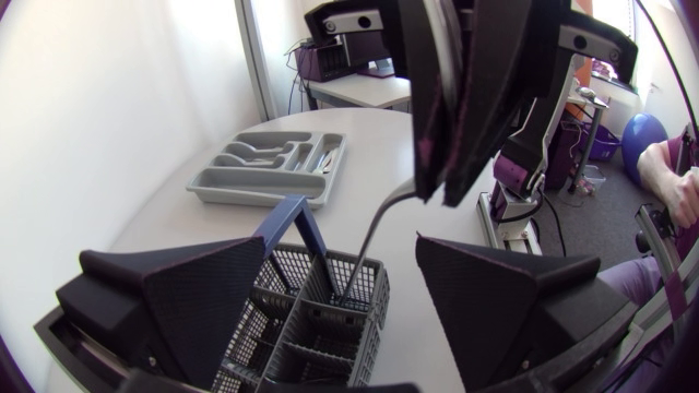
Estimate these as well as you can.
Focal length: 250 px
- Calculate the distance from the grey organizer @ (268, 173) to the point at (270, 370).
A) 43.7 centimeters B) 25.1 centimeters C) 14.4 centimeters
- A) 43.7 centimeters
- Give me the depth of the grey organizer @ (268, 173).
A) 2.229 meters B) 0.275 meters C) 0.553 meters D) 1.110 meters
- C) 0.553 meters
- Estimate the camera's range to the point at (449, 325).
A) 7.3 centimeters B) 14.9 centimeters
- A) 7.3 centimeters
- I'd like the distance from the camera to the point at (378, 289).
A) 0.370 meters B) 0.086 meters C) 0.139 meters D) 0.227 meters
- D) 0.227 meters
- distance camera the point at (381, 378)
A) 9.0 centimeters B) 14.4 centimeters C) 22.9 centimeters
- C) 22.9 centimeters
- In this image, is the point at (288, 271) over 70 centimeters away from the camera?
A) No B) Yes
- A) No
